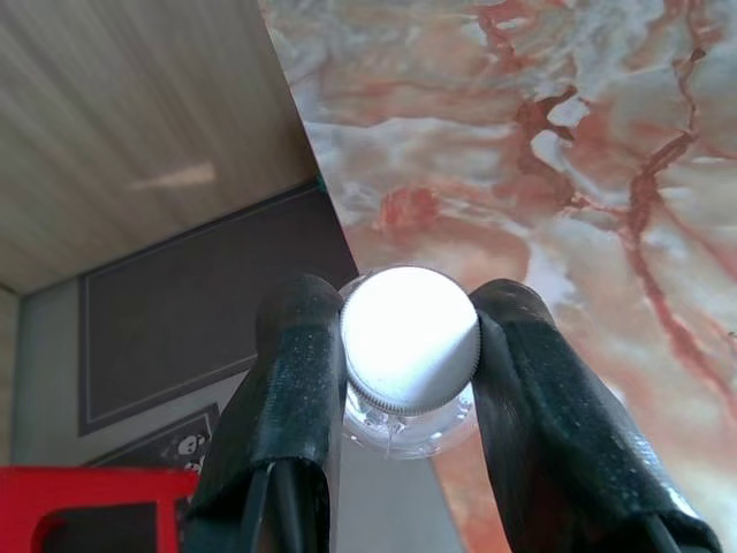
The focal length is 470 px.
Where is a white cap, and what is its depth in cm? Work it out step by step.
Pixel: (408, 319)
Edges: (402, 268), (420, 413)
Span in the image = √((420 - 402)² + (413 - 268)²) = 146 px
True span ≈ 2.8 cm
Distance from the camera = focal length × true span / span in the image = 470 × 2.8 / 146 = 9.0 cm
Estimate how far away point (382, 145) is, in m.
0.326
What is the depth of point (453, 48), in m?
0.366
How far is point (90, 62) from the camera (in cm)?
84.9
